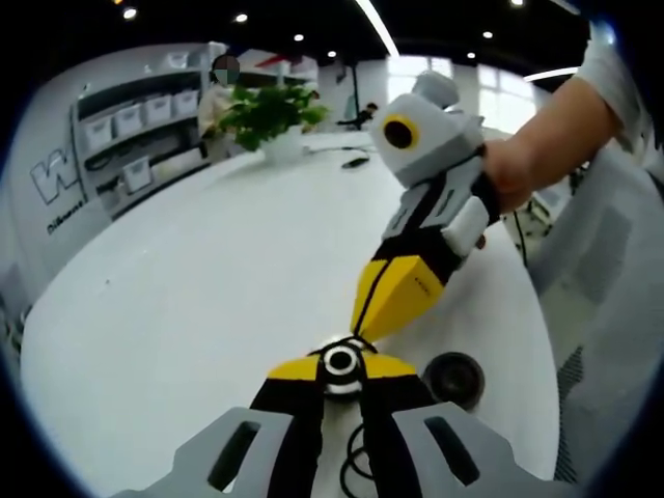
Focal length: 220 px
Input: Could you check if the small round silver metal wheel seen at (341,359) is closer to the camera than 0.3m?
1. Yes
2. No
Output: 1.
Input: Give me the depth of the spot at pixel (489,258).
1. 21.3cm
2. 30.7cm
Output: 1.
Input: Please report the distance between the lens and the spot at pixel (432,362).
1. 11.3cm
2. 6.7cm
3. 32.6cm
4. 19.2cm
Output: 1.
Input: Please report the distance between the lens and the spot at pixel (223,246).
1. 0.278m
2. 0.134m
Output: 1.
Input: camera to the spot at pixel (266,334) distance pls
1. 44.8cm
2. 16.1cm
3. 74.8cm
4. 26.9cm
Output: 2.
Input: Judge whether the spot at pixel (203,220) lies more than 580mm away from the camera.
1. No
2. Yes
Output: 1.
